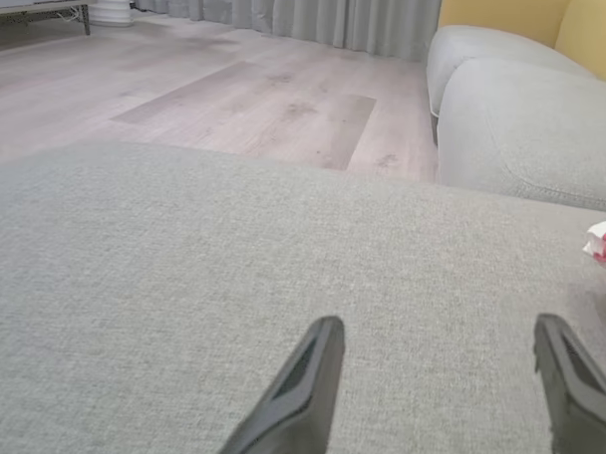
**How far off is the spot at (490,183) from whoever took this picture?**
26.1 in from the camera.

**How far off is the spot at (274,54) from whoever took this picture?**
118.5 in from the camera.

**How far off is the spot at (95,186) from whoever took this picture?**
14.8 in from the camera.

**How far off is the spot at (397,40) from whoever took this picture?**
136.7 in from the camera.

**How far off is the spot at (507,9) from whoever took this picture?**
97.4 in from the camera.

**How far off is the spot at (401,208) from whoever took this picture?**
14.1 in from the camera.

